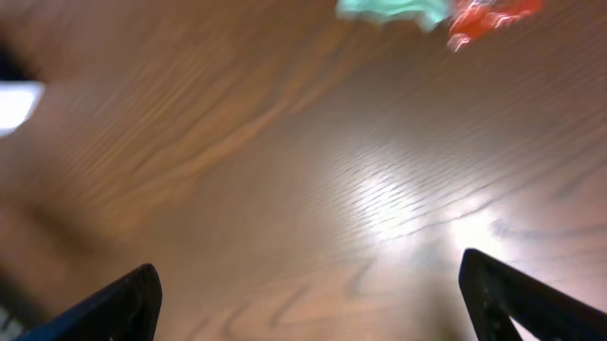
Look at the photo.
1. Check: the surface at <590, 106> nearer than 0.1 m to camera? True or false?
False
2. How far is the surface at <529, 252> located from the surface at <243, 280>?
0.333 m
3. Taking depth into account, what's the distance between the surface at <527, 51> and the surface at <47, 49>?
0.475 m
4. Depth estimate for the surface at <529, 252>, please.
0.282 m
